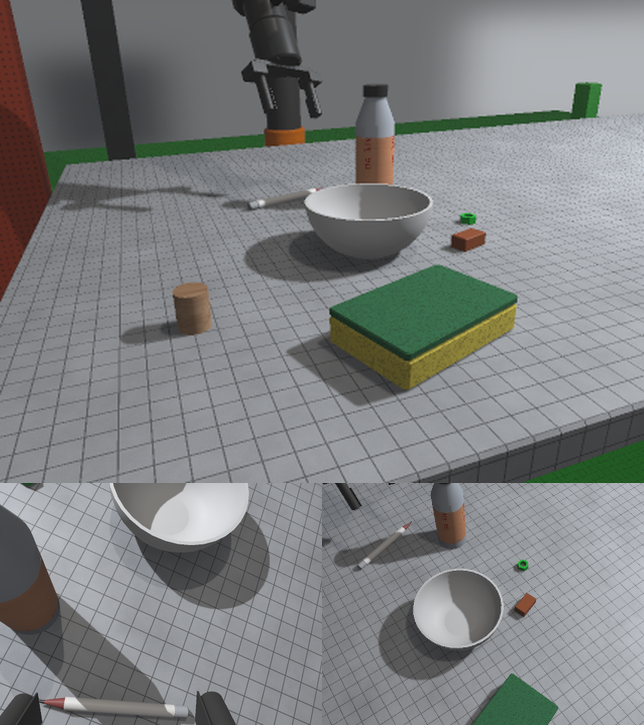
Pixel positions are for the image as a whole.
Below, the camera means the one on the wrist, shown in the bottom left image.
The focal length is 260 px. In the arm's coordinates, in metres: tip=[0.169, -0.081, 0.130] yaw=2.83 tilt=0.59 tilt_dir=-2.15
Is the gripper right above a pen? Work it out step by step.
Pen: pixel (118, 707)
Going straight down, the gripper lands at: (106, 696)
Gap right in the picture ≈ 0.010 m
Gap up in the picture ≈ -0.008 m
Picture right, in the arm's axes = (cos(yaw), sin(yaw)) = (cos(2.83), sin(2.83)) = (-0.952, 0.307)
Picture up, in the arm's axes = (-sin(yaw), cos(yaw)) = (-0.307, -0.952)
Move = gap right × picture right + gap up × picture up = 0.010 × (-0.952, 0.307) + (-0.008) × (-0.307, -0.952) = (-0.007, 0.011) m
Goal = tip + move = (0.169, -0.081) + (-0.007, 0.011) = (0.162, -0.070) m
Distance to move = √((-0.007)² + 0.011²) = 0.013 m
Lined up (within 0.02 m)? 0.013 < 0.02, so yes
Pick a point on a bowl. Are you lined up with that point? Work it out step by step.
Bowl: pixel (180, 507)
Going straight down, the gripper lands at: (106, 696)
Gap right in the picture ≈ 0.073 m
Gap up in the picture ≈ 0.188 m
Picture right, in the arm's axes = (cos(yaw), sin(yaw)) = (cos(2.83), sin(2.83)) = (-0.952, 0.307)
Picture up, in the arm's axes = (-sin(yaw), cos(yaw)) = (-0.307, -0.952)
Move = gap right × picture right + gap up × picture up = 0.073 × (-0.952, 0.307) + 0.188 × (-0.307, -0.952) = (-0.127, -0.157) m
Goal = tip + move = (0.169, -0.081) + (-0.127, -0.157) = (0.042, -0.238) m
Distance to move = √((-0.127)² + (-0.157)²) = 0.202 m
Lined up (within 0.02 m)? 0.202 ≥ 0.02, so no
